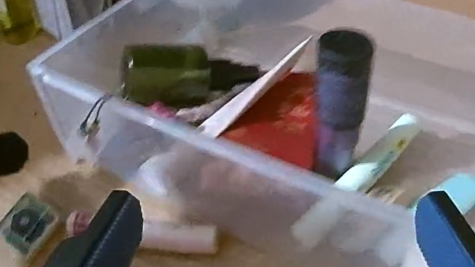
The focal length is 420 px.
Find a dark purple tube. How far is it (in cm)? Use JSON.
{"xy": [344, 52], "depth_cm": 17.7}
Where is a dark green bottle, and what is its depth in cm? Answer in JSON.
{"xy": [177, 77], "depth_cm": 25.1}
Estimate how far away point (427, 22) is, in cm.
25.1
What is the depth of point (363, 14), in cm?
26.8
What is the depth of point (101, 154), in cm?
22.7
